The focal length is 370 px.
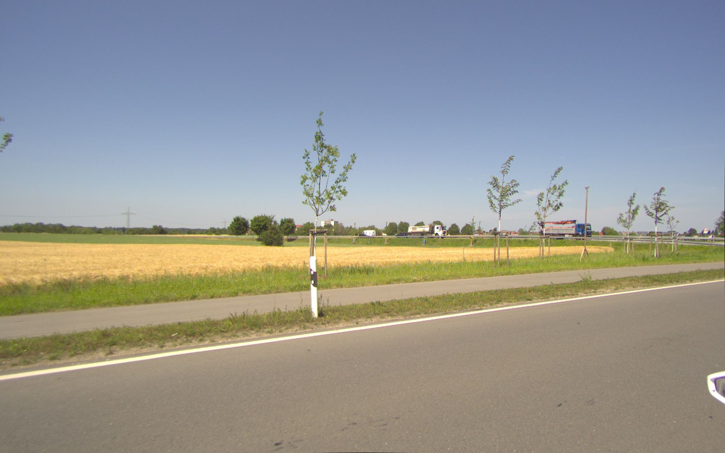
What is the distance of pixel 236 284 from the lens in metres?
11.4

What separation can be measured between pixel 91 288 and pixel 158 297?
8.84 ft

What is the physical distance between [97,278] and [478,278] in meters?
12.5

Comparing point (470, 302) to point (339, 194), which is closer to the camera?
point (470, 302)

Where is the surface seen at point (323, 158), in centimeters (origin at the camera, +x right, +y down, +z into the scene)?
(-160, -261, 1421)

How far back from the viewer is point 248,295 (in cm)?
994

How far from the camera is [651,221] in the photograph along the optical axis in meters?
26.3

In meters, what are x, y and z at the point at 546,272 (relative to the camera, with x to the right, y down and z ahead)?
(7.54, 1.72, 15.47)

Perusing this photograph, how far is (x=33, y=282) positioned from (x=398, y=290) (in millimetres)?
10648

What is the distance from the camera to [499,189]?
18.7 m

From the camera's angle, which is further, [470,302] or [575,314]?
[470,302]

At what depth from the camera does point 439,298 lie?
799cm

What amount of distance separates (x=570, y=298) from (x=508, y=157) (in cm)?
1263

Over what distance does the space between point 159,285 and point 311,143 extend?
7021 mm

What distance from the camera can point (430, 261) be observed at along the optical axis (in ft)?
63.9

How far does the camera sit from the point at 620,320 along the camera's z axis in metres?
6.27

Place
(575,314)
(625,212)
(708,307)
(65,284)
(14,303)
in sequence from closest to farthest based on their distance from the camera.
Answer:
(575,314), (708,307), (14,303), (65,284), (625,212)

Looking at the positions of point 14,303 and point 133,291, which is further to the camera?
point 133,291

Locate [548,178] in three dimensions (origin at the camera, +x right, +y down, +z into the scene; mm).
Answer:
(13503, -3611, 27474)

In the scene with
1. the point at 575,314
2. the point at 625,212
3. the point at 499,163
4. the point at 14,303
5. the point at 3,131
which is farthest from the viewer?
the point at 625,212

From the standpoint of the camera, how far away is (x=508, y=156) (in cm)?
1925

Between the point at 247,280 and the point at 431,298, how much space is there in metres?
6.80

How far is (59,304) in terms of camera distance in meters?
8.57
